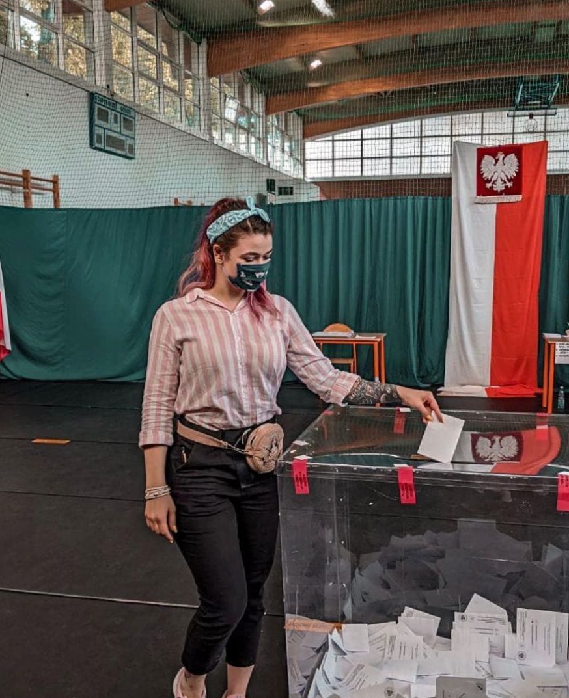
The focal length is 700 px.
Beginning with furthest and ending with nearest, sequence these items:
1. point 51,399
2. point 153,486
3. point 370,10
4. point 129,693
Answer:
point 370,10 > point 51,399 > point 129,693 > point 153,486

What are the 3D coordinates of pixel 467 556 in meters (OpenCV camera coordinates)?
(0.50, 0.56, 1.87)

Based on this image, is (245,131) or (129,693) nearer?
(129,693)

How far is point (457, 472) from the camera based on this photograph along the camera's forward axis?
4.84 ft

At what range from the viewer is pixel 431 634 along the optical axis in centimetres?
178

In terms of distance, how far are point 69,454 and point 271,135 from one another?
461 inches

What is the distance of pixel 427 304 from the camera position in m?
6.85

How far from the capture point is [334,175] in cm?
1641

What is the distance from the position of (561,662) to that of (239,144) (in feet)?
42.3

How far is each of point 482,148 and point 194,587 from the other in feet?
16.5

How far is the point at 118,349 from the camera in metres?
7.36

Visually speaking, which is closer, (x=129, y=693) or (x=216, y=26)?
(x=129, y=693)

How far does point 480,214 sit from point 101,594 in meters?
5.05

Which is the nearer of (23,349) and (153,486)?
(153,486)

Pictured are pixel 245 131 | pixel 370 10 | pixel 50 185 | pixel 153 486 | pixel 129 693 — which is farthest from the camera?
pixel 245 131

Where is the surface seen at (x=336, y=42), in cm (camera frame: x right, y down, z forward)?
(78, -455, 1061)

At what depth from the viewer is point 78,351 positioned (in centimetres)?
739

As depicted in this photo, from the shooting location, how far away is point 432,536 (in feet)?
6.54

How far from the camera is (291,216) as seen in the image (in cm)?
720

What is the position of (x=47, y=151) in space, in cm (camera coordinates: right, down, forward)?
(-279, -233, 850)

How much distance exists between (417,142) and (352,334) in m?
10.6

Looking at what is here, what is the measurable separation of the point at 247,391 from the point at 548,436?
0.78m

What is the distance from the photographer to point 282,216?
23.8 feet
